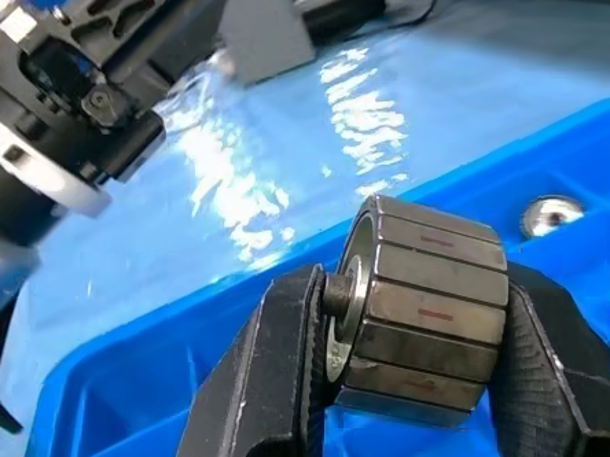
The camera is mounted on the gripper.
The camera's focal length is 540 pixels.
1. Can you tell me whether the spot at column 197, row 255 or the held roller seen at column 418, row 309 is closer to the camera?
Closer: the held roller seen at column 418, row 309
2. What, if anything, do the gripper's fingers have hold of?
A metallic cylinder with segmented sides
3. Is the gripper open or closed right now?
It is partly open, with its fingers closed around an object.
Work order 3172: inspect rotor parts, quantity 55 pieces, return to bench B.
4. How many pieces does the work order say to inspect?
55 pieces
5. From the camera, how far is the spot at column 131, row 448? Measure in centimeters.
It's about 23.1 centimeters away.
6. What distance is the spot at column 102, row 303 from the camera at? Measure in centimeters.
Its depth is about 41.6 centimeters.
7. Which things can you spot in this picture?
Black gripper fingers, a segmented metal cylinder, a blue tray, a small shiny metal part, a shiny blue surface, black and grey equipment
